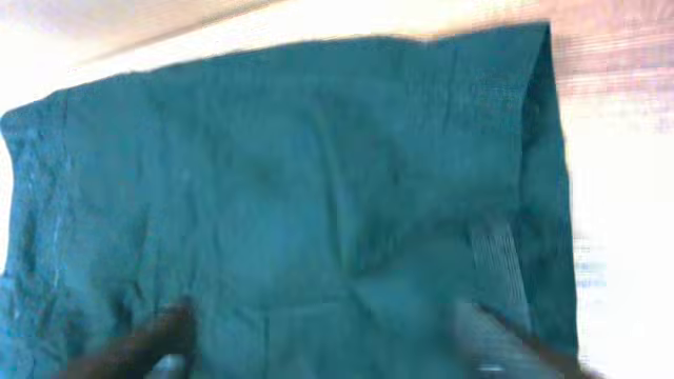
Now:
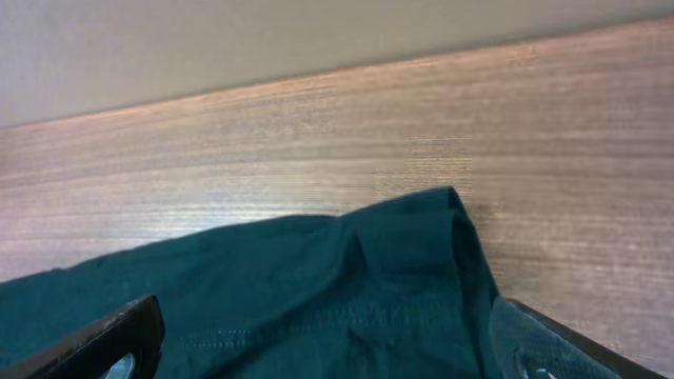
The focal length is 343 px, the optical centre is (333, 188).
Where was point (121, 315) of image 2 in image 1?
on the gripper
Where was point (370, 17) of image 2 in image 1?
out of view
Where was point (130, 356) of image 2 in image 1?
on the gripper
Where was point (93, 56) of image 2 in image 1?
out of view
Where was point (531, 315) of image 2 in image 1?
on the gripper
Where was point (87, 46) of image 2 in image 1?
out of view
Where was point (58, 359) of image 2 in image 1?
on the gripper
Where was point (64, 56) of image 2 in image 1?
out of view
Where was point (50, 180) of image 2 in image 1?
out of view
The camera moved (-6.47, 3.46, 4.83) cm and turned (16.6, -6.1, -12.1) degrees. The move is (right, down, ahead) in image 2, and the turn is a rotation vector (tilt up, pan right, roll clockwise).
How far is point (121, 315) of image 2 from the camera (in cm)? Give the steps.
Match in image 1: it moves with the camera, so can't triangulate
Estimated depth ≈ 7.8 cm
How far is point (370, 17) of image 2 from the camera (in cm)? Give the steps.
Match in image 1: out of view, so can't triangulate
Estimated depth ≈ 25.4 cm
